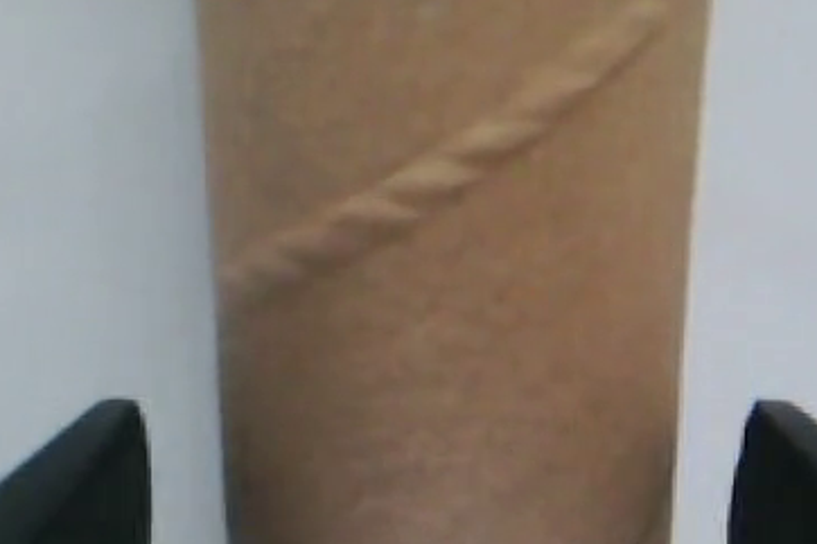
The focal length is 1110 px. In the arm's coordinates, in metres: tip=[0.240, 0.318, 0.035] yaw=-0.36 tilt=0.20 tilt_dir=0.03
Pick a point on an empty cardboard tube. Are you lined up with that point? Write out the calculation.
Empty cardboard tube: pixel (447, 32)
Spot straight below the gripper: (450, 481)
Gap right in the picture ~ -0.006 m
Gap up in the picture ~ 0.051 m
Picture right, in the arm's axes = (cos(yaw), sin(yaw)) = (cos(-0.36), sin(-0.36)) = (0.936, -0.352)
Picture up, in the arm's axes = (-sin(yaw), cos(yaw)) = (0.352, 0.936)
Move = gap right * picture right + gap up * picture up = -0.006 * (0.936, -0.352) + 0.051 * (0.352, 0.936) = (0.012, 0.050) m
Target = tip + move = (0.240, 0.318) + (0.012, 0.050) = (0.252, 0.368) m
Length of the move = sqrt(0.012**2 + 0.050**2) = 0.051 m
Lined up (within 0.02 m)? 0.051 >= 0.02, so no
